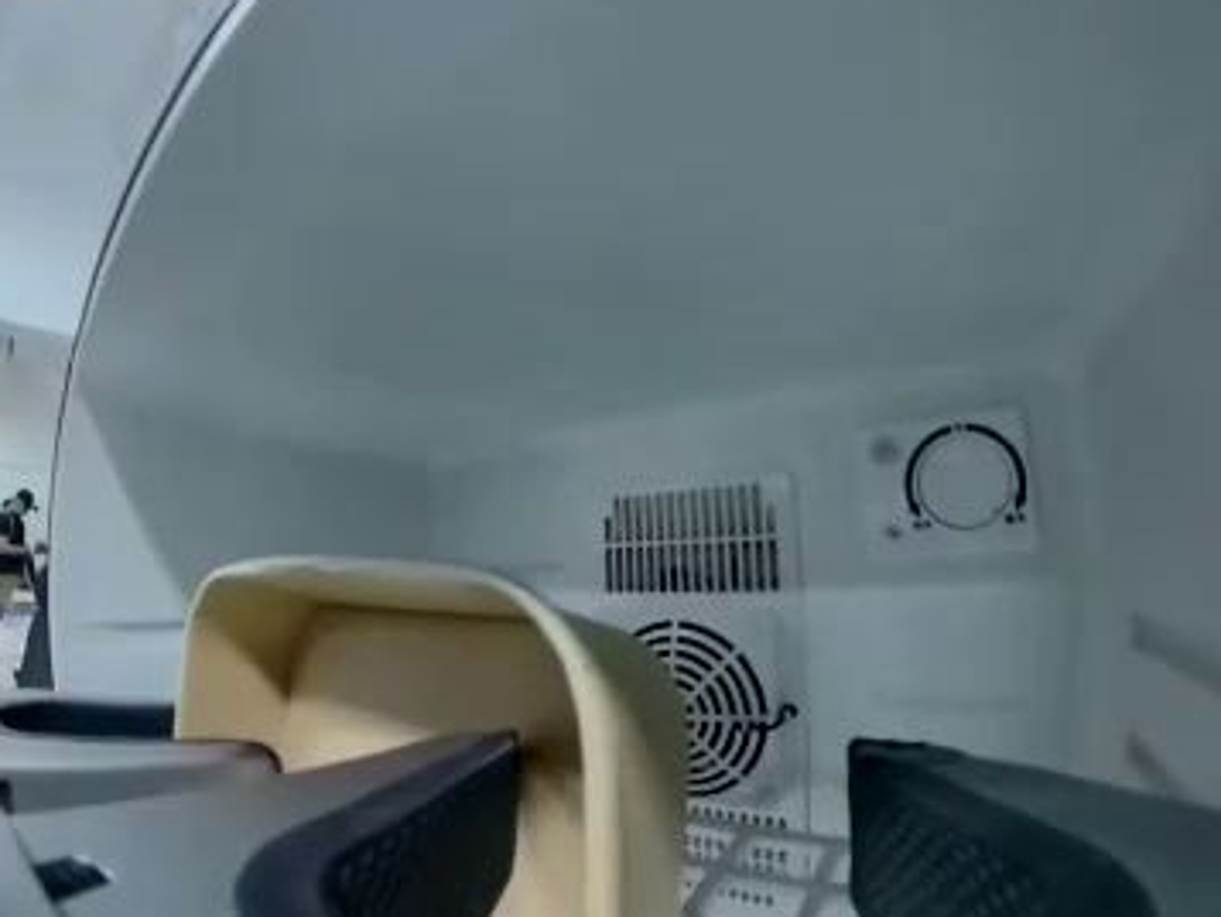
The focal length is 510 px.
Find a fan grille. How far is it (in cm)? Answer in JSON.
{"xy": [723, 696], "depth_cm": 21.9}
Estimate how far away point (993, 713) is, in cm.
17.4
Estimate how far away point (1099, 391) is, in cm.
15.8
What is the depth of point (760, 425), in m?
0.226
